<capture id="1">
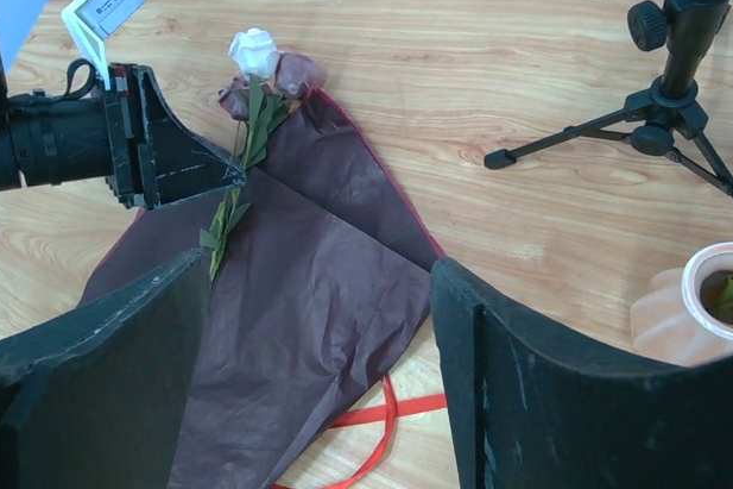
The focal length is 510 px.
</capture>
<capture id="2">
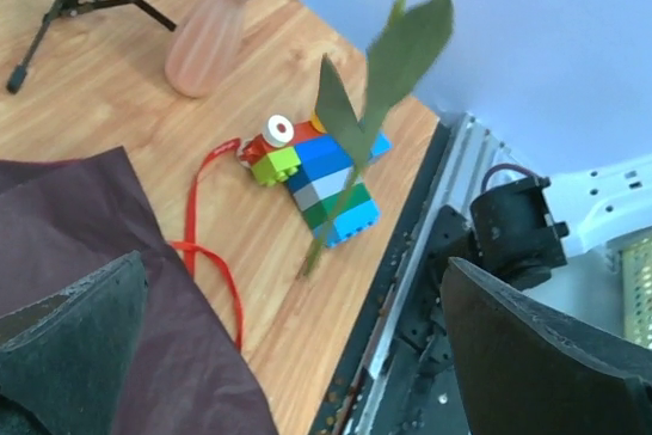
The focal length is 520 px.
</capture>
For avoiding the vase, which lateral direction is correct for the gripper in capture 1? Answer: left
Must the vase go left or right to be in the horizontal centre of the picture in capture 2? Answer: right
